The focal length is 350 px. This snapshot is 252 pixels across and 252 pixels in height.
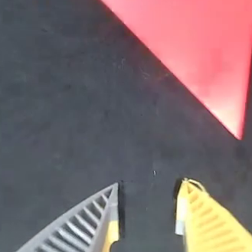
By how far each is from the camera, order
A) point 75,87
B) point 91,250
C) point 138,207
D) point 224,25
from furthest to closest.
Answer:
point 138,207 → point 75,87 → point 224,25 → point 91,250

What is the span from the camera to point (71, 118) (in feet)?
0.60

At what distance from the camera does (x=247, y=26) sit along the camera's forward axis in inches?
5.99

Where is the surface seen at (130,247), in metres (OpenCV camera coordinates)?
(0.003, 0.074, 0.212)

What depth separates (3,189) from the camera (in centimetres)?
20.9

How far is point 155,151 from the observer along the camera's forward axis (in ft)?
0.60

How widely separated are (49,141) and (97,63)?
0.171 ft

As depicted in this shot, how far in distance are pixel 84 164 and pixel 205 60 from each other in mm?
86

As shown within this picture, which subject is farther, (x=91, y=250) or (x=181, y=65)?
(x=181, y=65)

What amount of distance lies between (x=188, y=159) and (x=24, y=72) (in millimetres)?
95

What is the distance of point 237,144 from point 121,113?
6.1 cm

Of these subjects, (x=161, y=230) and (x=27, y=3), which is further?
(x=161, y=230)

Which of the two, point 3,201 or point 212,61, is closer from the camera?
point 212,61

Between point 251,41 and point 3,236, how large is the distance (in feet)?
0.61

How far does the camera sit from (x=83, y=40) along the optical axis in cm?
16.7

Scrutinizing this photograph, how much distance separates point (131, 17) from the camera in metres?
0.16

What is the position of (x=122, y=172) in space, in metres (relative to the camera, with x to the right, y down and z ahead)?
(-0.002, 0.026, 0.192)

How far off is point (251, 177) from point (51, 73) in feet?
0.38

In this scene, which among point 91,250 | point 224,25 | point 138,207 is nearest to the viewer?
point 91,250

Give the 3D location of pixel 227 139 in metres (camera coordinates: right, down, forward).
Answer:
(0.052, 0.007, 0.175)

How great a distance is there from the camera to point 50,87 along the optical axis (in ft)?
0.59

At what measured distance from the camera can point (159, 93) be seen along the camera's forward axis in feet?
0.56

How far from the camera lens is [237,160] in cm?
17.8
